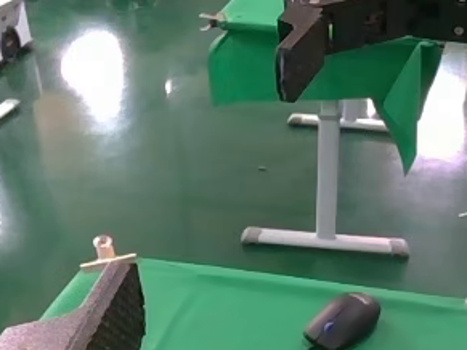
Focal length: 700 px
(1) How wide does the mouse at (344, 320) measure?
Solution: 62mm
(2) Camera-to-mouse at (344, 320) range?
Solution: 840mm
